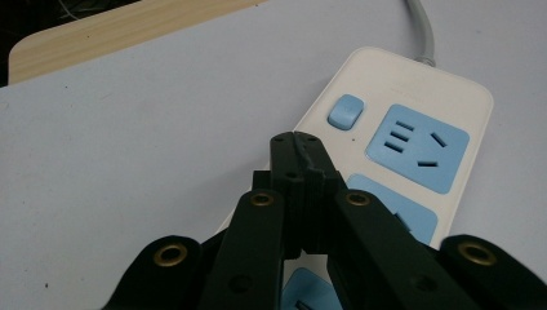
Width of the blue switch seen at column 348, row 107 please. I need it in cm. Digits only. 1.1
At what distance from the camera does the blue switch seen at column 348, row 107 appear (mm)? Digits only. 124
